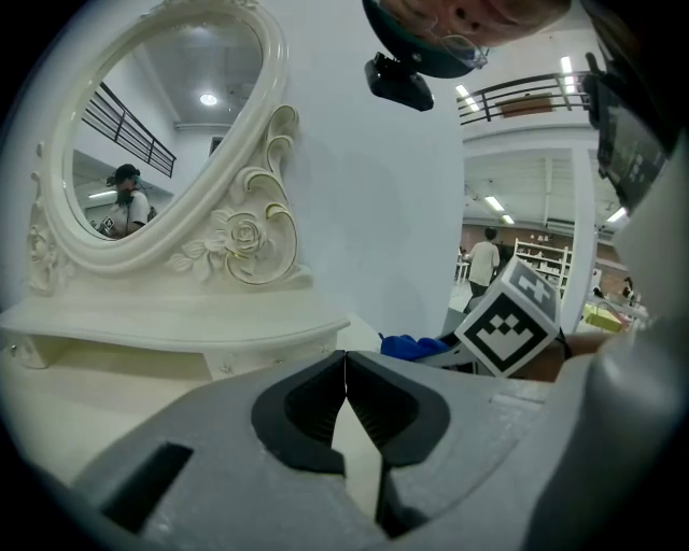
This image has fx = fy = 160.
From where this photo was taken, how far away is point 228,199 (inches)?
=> 8.0 in.
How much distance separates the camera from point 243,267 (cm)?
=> 23.3 cm.
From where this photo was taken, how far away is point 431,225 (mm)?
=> 497 mm.
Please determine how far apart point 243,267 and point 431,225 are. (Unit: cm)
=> 54.1 cm.
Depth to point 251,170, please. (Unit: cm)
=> 20.1 cm.
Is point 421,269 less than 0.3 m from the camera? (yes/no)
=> No.
